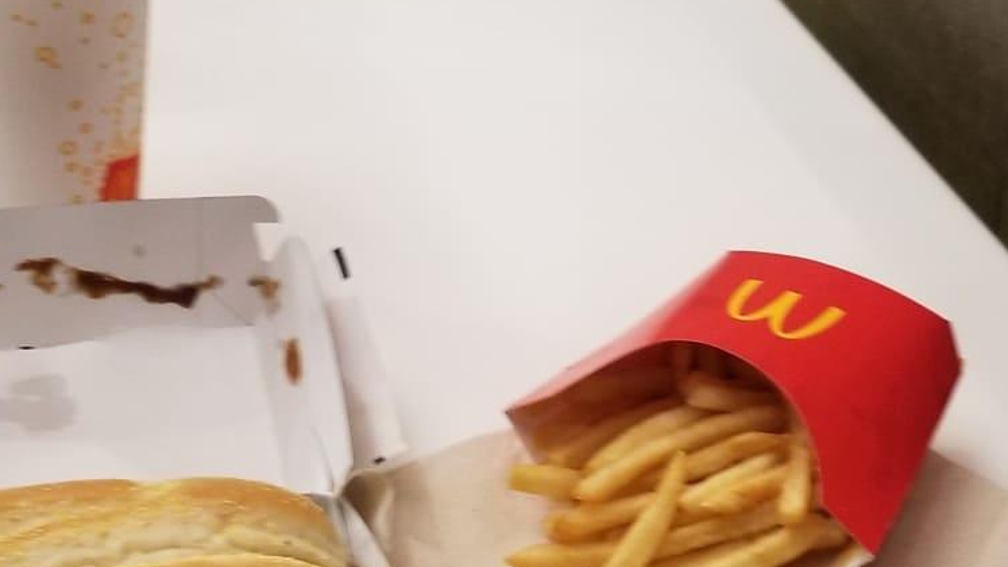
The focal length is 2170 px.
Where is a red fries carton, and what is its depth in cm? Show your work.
Location: (818, 367)
Edges: (620, 335), (943, 404)
Apparent size = sqrt((943 - 620)^2 + (404 - 335)^2) = 330 px
Actual size: about 9.3 cm
Depth = focal length * actual size / apparent size = 2170 * 9.3 / 330 = 61.2 cm
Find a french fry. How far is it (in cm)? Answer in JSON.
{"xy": [668, 544], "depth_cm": 58.5}
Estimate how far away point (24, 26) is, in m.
0.663
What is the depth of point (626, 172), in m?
0.809
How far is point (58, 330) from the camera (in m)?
0.672
